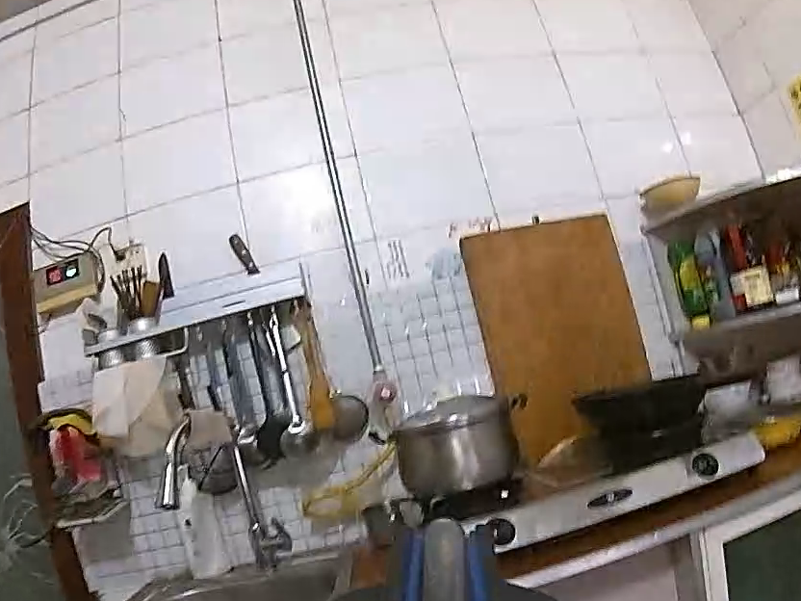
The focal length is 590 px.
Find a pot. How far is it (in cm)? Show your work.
Position in the image: (451, 447)
Endpoints: (398, 458), (514, 432)
Span in pixels = sqrt((514 - 398)^2 + (458 - 432)^2) = 119 px
Real span ≈ 23.0 cm
Distance from the camera = focal length * real span / span in pixels = 590 * 23.0 / 119 = 114.0 cm
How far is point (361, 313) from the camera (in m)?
1.476
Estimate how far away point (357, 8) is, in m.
1.521
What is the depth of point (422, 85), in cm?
153.5
